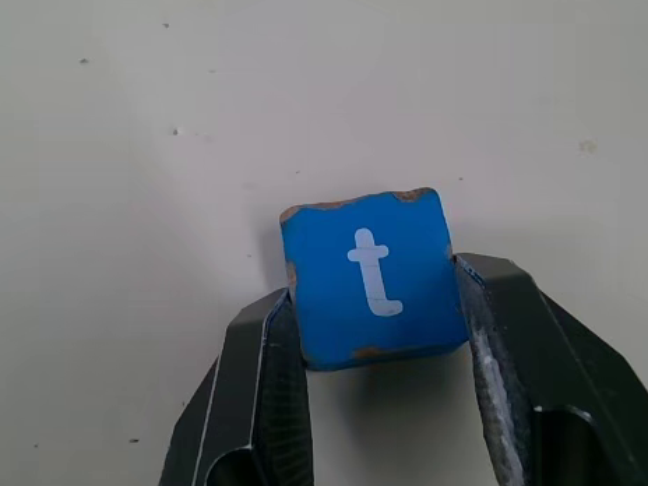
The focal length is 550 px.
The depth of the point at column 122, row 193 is 12 cm.
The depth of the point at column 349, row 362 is 10 cm.
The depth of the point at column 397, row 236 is 11 cm.
